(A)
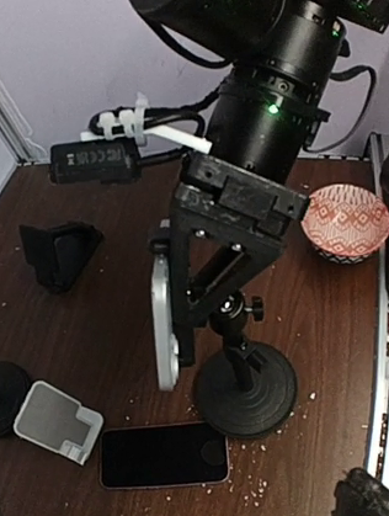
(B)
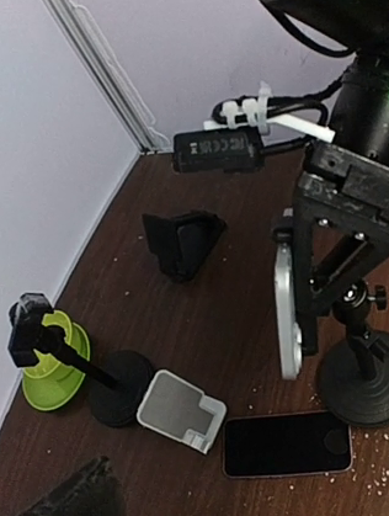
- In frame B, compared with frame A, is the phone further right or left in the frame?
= right
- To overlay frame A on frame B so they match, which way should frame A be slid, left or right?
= right
